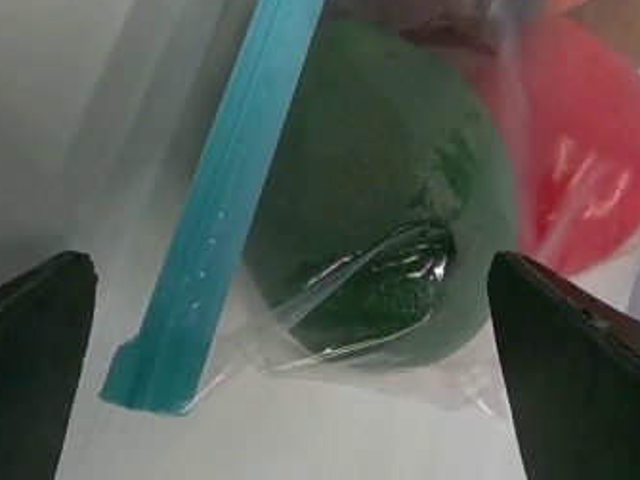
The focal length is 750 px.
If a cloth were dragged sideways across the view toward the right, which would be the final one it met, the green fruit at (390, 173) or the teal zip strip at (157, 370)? the green fruit
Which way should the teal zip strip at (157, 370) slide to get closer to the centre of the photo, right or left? right
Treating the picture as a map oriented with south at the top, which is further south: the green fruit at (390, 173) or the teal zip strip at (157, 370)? the green fruit
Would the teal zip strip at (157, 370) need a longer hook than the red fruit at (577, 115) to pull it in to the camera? no
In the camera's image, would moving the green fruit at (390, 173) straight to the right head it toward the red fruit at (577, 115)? yes
